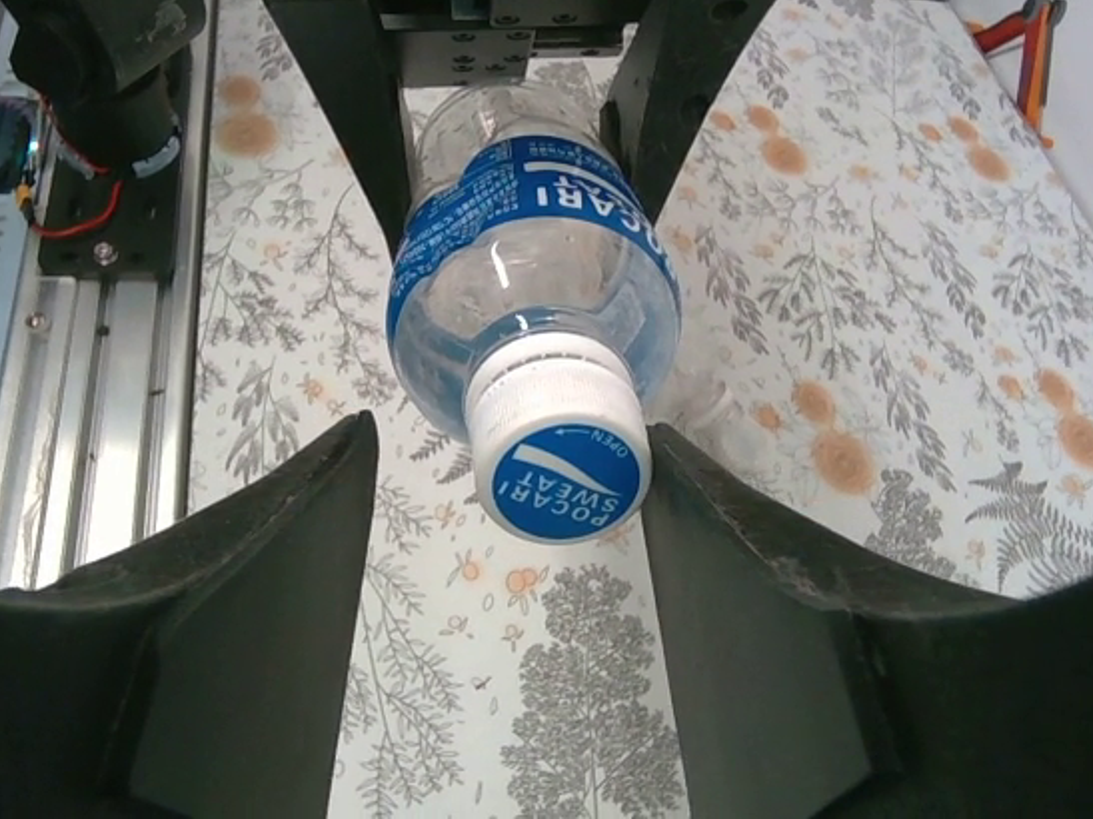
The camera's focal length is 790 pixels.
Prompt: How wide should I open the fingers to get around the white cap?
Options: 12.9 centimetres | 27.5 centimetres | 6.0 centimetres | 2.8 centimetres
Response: 2.8 centimetres

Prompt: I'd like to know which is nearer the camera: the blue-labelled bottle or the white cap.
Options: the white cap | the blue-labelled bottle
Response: the white cap

